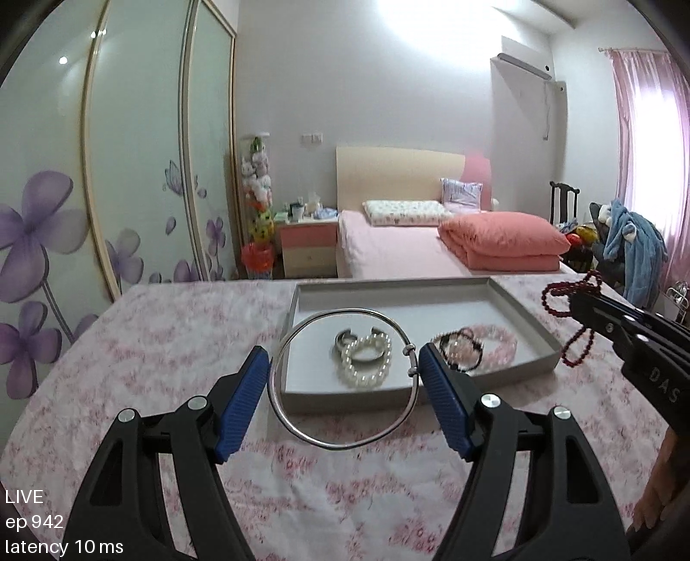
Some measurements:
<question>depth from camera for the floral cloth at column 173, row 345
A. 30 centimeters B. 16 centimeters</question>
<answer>A.</answer>
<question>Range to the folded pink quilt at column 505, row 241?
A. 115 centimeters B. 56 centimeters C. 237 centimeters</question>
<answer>A.</answer>
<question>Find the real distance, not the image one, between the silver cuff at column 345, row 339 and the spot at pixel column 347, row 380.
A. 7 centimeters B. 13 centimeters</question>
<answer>A.</answer>
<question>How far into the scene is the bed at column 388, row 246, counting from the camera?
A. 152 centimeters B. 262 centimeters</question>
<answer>A.</answer>
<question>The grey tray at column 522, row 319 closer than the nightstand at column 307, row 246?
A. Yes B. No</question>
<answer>A.</answer>
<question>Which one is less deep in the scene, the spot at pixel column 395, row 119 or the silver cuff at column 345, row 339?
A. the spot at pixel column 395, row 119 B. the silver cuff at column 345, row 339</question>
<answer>B.</answer>
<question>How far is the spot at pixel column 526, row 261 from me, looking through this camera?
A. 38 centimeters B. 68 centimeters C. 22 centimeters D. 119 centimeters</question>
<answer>D.</answer>
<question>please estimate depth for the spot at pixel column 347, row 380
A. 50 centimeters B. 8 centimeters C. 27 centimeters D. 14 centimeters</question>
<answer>C.</answer>
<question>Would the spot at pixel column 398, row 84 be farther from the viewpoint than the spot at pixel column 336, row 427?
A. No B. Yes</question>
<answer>B.</answer>
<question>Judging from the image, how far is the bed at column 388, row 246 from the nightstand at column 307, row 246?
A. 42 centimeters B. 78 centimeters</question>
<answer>B.</answer>
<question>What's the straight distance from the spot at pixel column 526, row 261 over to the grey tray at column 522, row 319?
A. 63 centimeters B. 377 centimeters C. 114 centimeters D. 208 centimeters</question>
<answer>C.</answer>
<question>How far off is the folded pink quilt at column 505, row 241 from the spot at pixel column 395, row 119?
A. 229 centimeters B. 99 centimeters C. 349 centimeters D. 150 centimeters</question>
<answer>D.</answer>
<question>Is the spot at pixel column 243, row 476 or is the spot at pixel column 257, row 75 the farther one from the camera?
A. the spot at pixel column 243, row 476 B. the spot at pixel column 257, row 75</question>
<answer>B.</answer>
